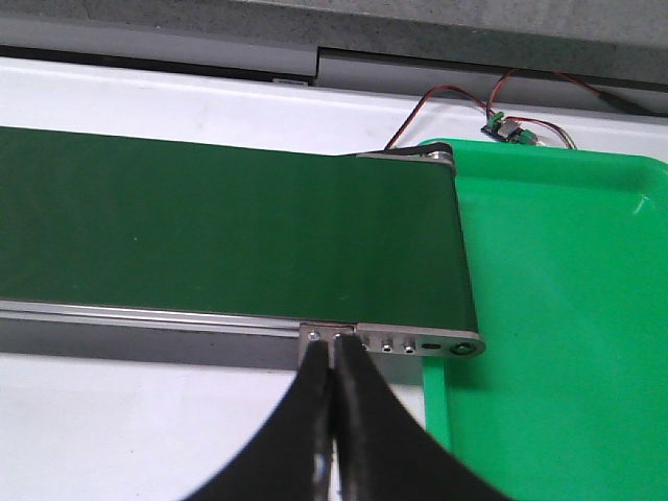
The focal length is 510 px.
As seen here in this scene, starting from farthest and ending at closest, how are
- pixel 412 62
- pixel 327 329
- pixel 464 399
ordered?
pixel 412 62 → pixel 464 399 → pixel 327 329

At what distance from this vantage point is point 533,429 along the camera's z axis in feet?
1.120

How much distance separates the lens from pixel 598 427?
34.5 centimetres

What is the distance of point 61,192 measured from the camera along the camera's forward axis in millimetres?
354

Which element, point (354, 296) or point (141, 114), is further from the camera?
point (141, 114)

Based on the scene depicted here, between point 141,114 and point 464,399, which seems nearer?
point 464,399

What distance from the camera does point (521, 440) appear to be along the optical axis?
336 mm

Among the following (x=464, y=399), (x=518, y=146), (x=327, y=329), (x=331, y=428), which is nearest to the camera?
(x=331, y=428)

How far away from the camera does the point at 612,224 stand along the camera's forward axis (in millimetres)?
465

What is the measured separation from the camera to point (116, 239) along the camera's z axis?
1.095 ft

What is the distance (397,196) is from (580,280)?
174 mm

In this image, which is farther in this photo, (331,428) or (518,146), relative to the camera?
(518,146)

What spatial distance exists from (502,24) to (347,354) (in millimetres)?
482

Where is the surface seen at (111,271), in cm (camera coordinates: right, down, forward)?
(-13.5, 2.1, 31.9)

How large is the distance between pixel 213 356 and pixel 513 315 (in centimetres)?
22.5

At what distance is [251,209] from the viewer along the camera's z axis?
0.360m

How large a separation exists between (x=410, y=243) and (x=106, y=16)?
0.375 m

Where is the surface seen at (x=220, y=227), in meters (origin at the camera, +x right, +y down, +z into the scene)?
(-0.074, -0.008, 0.348)

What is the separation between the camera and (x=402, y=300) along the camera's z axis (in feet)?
1.059

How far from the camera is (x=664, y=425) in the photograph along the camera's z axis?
0.350 m

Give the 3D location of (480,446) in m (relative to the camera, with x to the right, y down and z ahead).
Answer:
(0.096, 0.133, 0.333)

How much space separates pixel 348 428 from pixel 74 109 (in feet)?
1.700

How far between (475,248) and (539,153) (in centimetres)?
11.8
